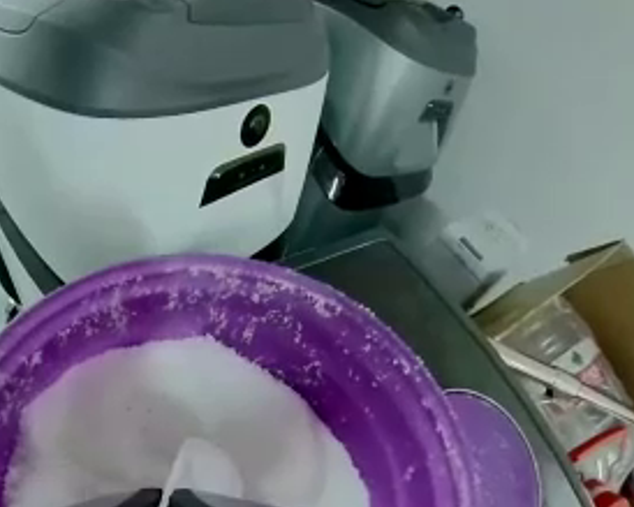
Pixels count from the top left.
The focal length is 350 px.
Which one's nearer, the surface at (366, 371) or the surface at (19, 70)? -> surface at (366, 371)
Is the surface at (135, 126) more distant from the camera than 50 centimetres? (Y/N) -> N.
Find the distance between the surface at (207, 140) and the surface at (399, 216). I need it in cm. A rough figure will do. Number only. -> 99
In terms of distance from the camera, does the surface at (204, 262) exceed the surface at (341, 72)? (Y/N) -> N.
